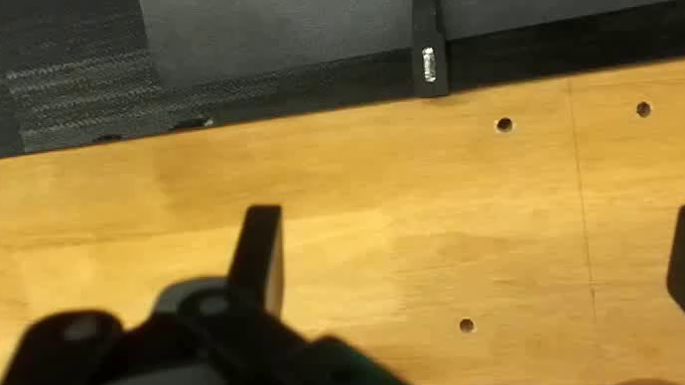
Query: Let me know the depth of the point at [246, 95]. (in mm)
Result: Depth: 1335 mm.
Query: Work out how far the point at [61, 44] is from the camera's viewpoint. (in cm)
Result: Depth: 138.9 cm.
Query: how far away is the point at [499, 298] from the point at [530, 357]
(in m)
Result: Roughly 0.044 m in a straight line.
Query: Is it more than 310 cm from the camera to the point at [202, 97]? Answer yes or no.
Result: no
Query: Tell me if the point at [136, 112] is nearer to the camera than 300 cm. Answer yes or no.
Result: yes
